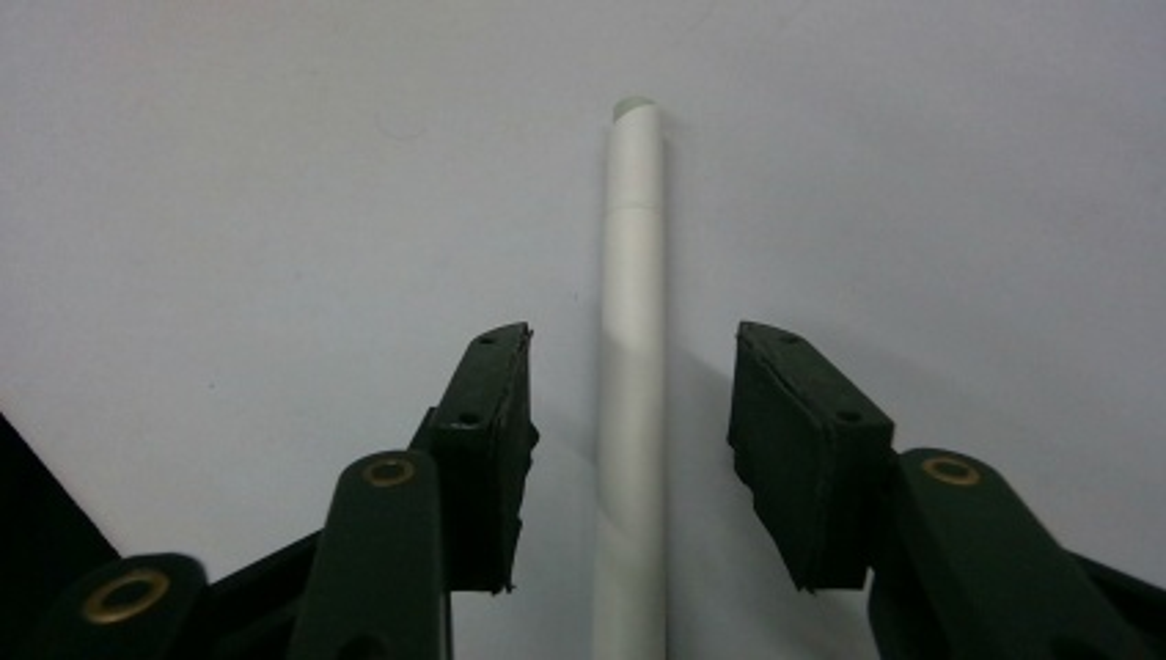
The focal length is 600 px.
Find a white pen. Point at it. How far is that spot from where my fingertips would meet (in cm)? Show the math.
Where the fingertips would meet: at (629, 364), depth ≈ 11.2 cm
White pen: at (633, 342), depth ≈ 11.8 cm
Forward = object depth - fingertip depth = 11.8 - 11.2 = 0.6 cm
Right of the fingertips ≈ 0.1 cm
Down from the fingertips ≈ -0.4 cm
Straight-line distance = sqrt(forward^2 + right^2 + down^2) = sqrt(0.6^2 + 0.1^2 + (-0.4)^2) = 0.7 cm
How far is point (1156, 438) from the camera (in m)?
0.107
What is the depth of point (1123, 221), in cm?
12.1
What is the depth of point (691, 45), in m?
0.149
